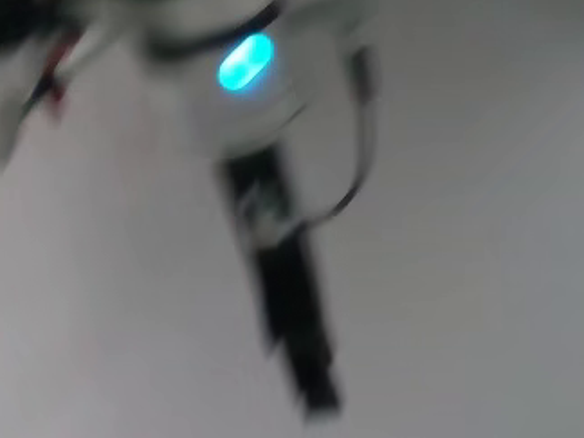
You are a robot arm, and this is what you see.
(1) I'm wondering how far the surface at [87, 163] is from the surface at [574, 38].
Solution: 30.9 centimetres
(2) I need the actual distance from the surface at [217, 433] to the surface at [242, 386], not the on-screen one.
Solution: 3.0 centimetres
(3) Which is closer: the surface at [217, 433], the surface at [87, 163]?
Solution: The surface at [217, 433]
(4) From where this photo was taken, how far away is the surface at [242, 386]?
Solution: 61.2 centimetres
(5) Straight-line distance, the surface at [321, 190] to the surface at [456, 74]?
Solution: 10.2 centimetres
